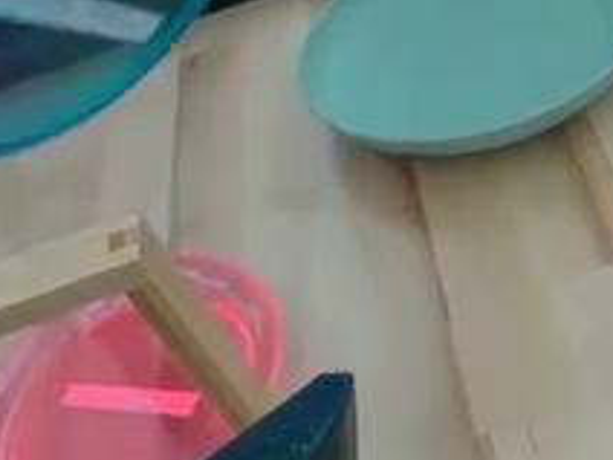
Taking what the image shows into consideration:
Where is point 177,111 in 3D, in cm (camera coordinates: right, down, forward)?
(-7.8, -7.4, 60.1)

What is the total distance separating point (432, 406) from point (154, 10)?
0.187 metres

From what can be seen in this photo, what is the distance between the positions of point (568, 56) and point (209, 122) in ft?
0.715

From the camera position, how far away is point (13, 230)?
1.881ft

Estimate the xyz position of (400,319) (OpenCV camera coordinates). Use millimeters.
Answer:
(43, 40, 416)

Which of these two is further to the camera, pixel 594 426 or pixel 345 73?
pixel 345 73

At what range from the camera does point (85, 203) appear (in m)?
0.566

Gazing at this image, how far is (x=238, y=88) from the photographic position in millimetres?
593

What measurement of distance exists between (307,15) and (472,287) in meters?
0.279

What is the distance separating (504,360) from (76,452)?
195 mm

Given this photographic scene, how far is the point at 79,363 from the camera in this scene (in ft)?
1.545

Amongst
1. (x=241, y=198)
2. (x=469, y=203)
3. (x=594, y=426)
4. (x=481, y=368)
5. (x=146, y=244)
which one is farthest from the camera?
(x=241, y=198)

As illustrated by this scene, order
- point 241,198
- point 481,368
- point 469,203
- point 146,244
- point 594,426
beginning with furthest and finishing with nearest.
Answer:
1. point 241,198
2. point 469,203
3. point 481,368
4. point 594,426
5. point 146,244

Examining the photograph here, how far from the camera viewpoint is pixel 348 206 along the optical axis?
18.96 inches

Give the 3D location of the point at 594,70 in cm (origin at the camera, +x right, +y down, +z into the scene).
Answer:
(14.9, -8.2, 46.9)

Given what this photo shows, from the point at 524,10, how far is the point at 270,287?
0.220m

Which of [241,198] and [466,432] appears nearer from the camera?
[466,432]

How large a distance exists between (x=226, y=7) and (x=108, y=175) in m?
0.167

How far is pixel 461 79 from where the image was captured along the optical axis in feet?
1.671

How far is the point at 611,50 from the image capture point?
472 millimetres

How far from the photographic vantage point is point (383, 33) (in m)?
0.560

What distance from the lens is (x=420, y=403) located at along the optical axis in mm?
381

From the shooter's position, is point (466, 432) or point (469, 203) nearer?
point (466, 432)
